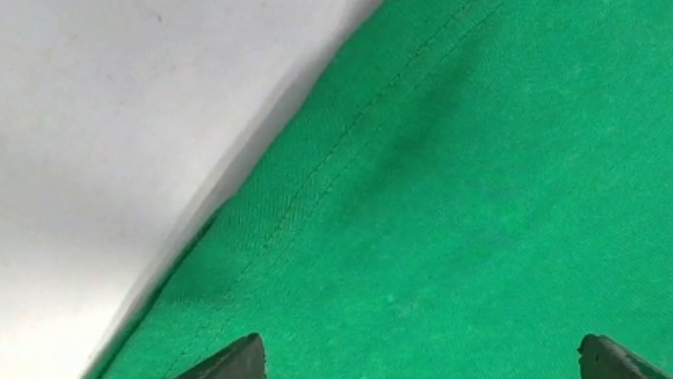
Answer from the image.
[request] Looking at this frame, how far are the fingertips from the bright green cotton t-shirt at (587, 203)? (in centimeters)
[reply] 8.0cm.
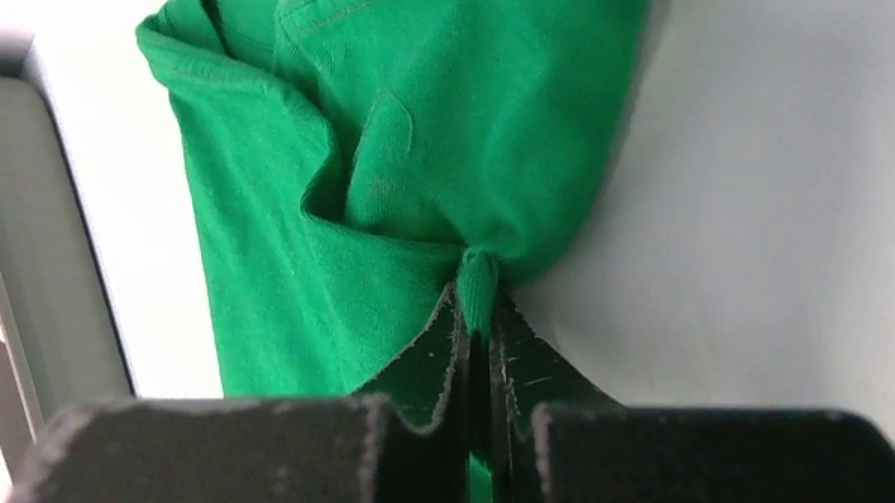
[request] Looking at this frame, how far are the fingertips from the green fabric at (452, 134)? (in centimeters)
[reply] 3.9cm.
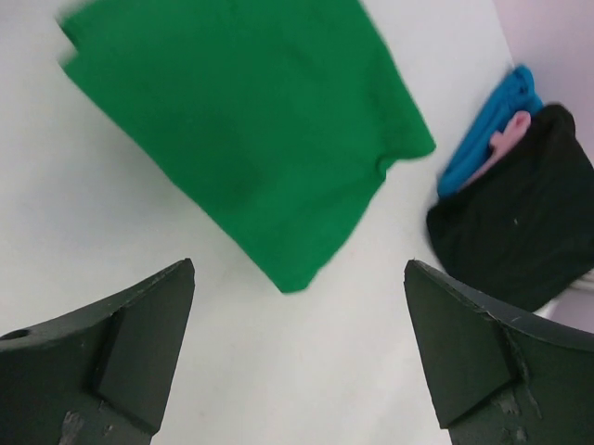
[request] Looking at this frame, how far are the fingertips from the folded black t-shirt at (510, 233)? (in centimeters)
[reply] 34.4cm.
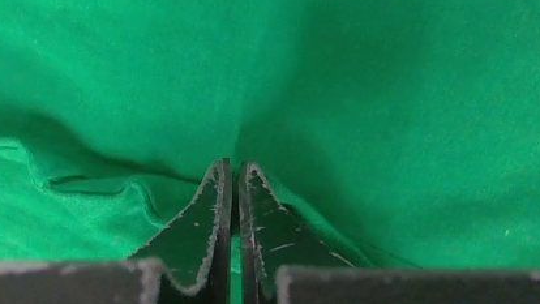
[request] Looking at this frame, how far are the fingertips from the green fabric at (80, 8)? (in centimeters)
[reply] 7.8cm.
